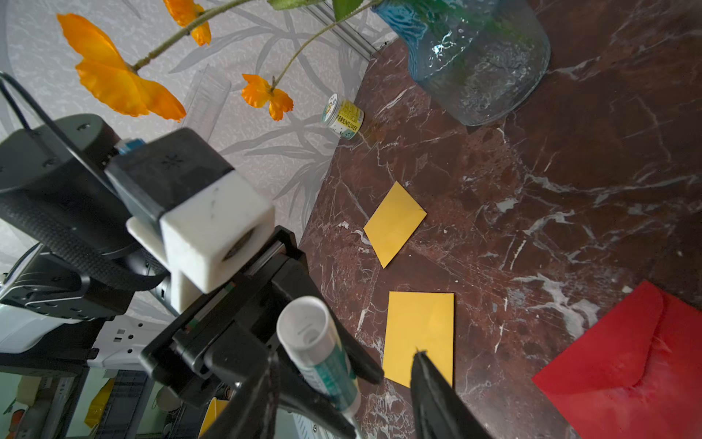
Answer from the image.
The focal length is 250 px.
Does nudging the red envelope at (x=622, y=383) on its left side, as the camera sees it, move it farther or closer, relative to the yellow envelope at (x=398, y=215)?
farther
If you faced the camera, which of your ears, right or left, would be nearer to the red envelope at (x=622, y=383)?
left
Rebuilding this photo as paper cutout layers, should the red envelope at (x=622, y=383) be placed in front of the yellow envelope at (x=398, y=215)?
yes
